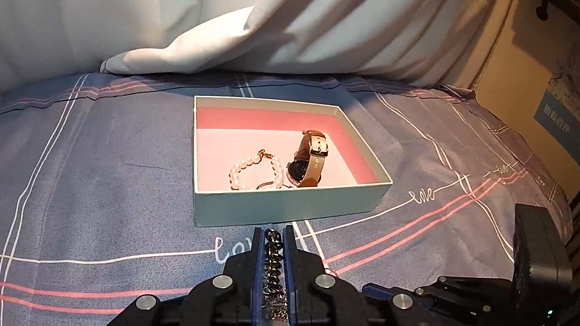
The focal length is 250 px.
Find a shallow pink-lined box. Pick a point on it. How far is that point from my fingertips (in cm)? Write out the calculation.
Where the fingertips would meet: at (274, 235), depth ~ 13.1 cm
Shallow pink-lined box: at (230, 128), depth ~ 32.2 cm
Ahead = object depth - fingertip depth = 32.2 - 13.1 = 19.1 cm
Right of the fingertips ~ -5.8 cm
Down from the fingertips ~ -8.9 cm
Straight-line distance = sqrt(ahead**2 + right**2 + down**2) = sqrt(19.1**2 + (-5.8)**2 + (-8.9)**2) = 21.9 cm
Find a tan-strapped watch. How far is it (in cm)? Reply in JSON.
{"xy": [312, 161], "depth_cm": 25.1}
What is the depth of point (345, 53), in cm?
40.1
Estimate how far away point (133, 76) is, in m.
0.37
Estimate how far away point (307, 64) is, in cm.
40.4
